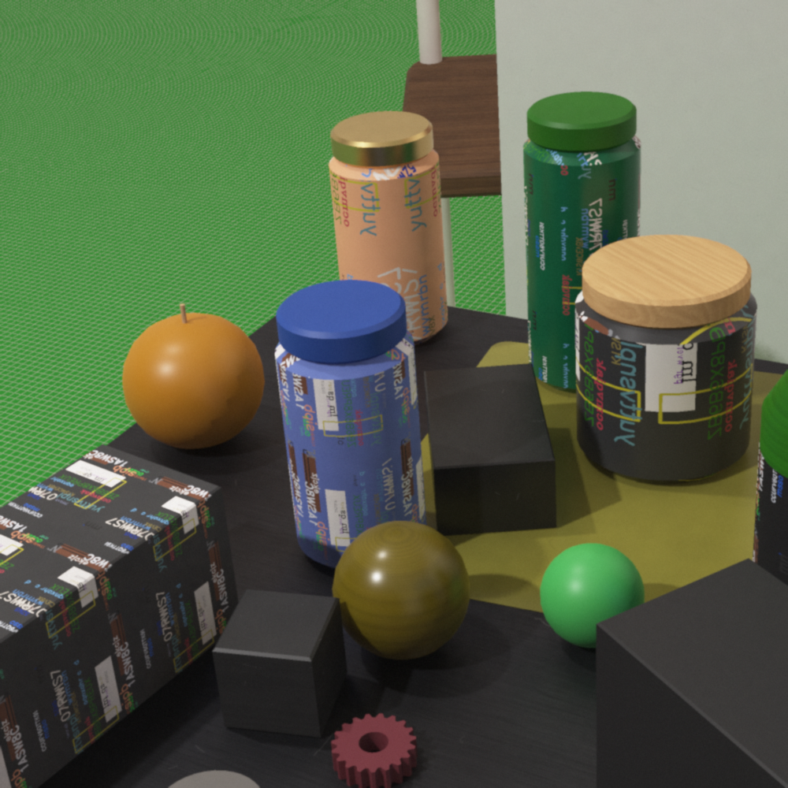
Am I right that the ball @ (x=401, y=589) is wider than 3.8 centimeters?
yes

